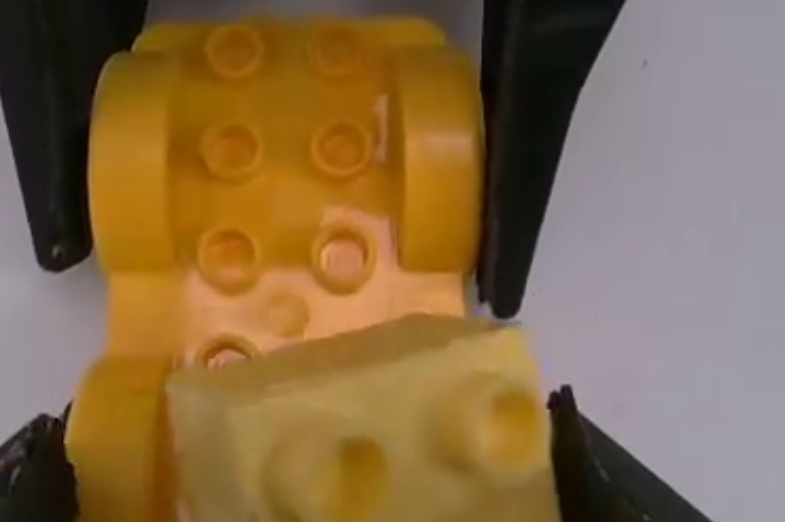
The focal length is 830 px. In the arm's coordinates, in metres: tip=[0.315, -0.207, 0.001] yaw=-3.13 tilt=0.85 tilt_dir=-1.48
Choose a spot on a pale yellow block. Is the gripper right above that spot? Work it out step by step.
Pale yellow block: pixel (374, 518)
Spot straight below the gripper: (289, 463)
Gap right in the picture ≈ 0.009 m
Gap up in the picture ≈ -0.006 m
Picture right, in the arm's axes = (cos(yaw), sin(yaw)) = (cos(-3.13), sin(-3.13)) = (-1.000, -0.012)
Picture up, in the arm's axes = (-sin(yaw), cos(yaw)) = (0.012, -1.000)
Move = gap right × picture right + gap up × picture up = 0.009 × (-1.000, -0.012) + (-0.006) × (0.012, -1.000) = (-0.009, 0.006) m
Target = tip + move = (0.315, -0.207) + (-0.009, 0.006) = (0.306, -0.201) m
Length of the move = √((-0.009)² + 0.006²) = 0.011 m
Lined up (within 0.02 m)? 0.011 < 0.02, so yes
